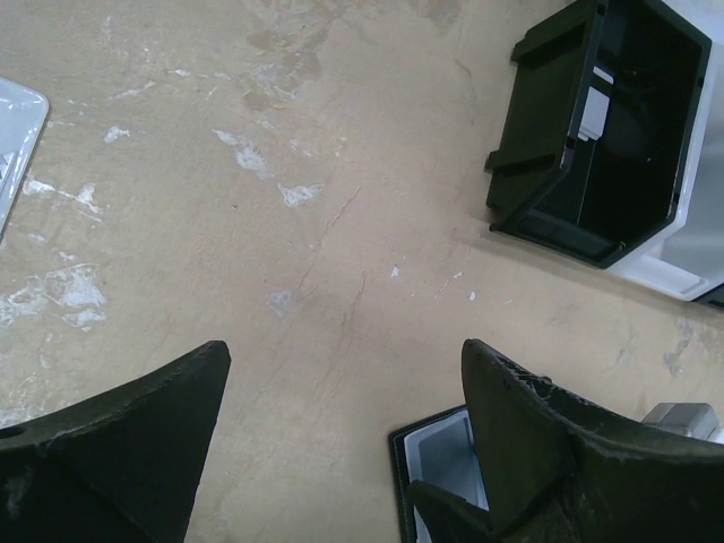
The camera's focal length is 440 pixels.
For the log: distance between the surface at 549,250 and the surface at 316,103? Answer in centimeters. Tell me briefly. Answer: ~20.4cm
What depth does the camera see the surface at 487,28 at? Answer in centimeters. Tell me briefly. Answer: Its depth is about 33.6cm.
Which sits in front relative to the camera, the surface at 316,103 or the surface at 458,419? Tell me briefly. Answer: the surface at 316,103
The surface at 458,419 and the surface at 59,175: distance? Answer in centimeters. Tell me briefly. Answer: 30.6cm or so.
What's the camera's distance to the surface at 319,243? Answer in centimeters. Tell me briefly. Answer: 29.3cm.
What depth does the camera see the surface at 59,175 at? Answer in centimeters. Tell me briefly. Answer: About 23.2cm from the camera.
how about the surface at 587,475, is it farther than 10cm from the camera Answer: Nope
